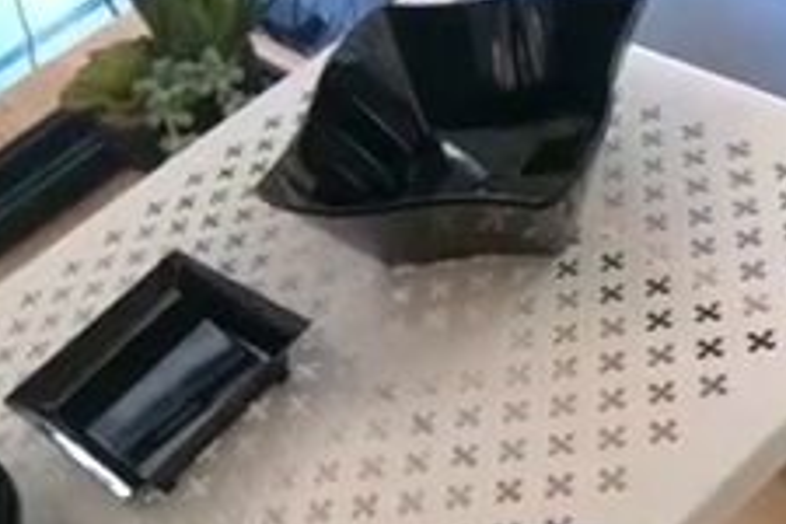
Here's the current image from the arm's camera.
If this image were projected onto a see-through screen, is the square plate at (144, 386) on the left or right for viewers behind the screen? Right.
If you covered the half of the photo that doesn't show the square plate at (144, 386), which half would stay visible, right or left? Left.
